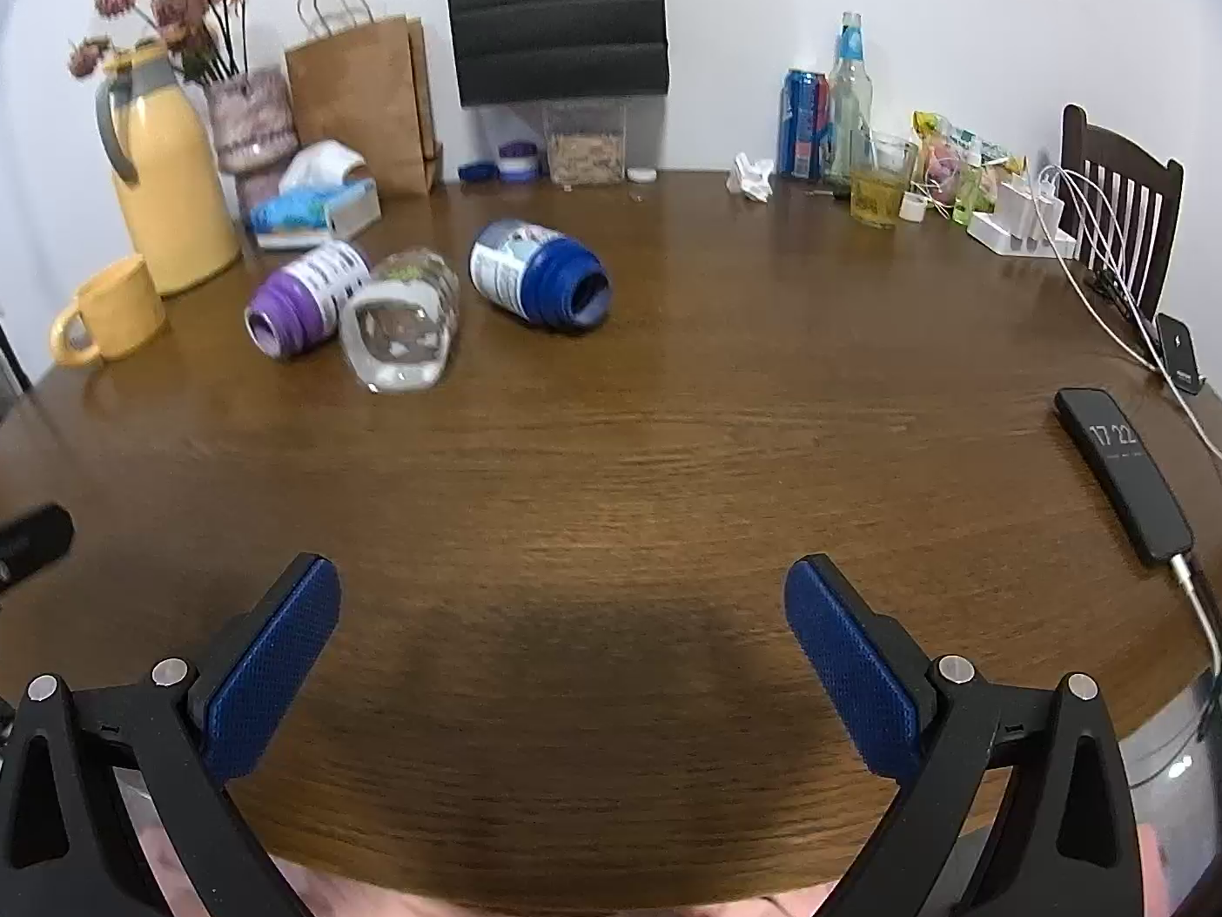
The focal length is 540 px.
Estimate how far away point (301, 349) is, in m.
0.352
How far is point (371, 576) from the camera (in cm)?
21.7
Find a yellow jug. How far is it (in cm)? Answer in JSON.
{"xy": [167, 184], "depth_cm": 44.8}
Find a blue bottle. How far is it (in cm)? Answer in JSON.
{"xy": [539, 273], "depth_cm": 33.0}
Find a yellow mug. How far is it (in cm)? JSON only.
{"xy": [118, 309], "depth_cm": 38.6}
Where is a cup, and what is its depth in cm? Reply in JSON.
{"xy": [873, 168], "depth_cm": 50.8}
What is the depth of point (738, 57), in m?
0.606
